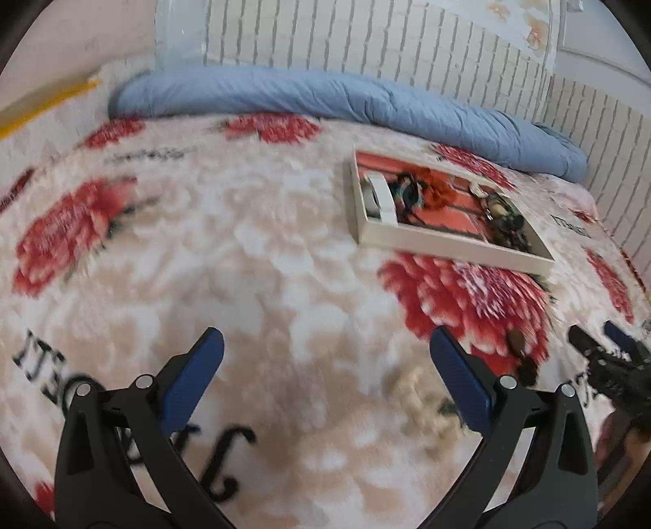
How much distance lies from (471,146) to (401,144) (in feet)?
1.057

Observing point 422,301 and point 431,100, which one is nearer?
point 422,301

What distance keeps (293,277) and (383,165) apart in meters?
0.313

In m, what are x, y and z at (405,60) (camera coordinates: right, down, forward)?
(0.365, -0.904, 0.831)

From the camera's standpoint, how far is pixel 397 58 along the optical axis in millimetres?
829

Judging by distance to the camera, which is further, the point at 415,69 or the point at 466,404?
the point at 415,69

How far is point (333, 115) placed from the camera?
26.23 inches

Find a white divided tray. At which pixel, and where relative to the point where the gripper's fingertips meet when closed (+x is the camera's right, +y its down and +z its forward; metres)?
(447, 243), offset (0.138, -0.052, 0.129)

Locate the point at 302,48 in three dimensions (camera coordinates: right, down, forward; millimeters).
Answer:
(-98, -920, 809)

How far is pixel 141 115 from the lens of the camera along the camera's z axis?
0.601 meters

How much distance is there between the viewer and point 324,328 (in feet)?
0.632

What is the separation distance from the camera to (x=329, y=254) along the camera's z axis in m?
0.252

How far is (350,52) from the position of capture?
823 mm

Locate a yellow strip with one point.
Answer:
[46, 108]

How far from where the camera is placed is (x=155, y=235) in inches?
9.10

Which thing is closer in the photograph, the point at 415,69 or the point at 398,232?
the point at 398,232

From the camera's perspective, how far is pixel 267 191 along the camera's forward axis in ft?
1.044

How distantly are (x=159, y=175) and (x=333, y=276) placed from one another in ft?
1.079

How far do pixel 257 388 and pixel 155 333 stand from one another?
92 mm
